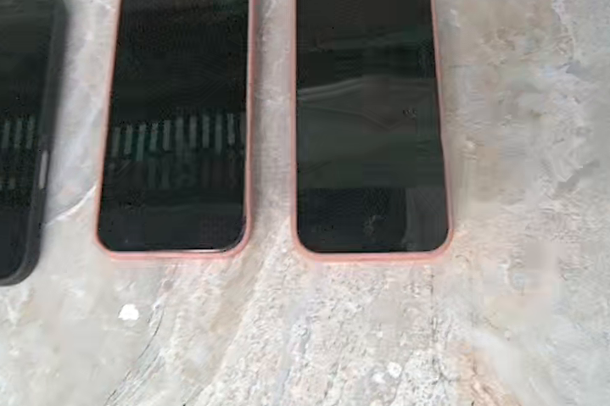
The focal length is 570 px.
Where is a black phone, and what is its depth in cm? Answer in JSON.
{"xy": [176, 193], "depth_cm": 27.1}
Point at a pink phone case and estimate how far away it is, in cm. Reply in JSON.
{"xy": [322, 257], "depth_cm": 26.5}
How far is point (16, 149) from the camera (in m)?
0.28
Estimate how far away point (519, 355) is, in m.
0.25
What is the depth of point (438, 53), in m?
0.30
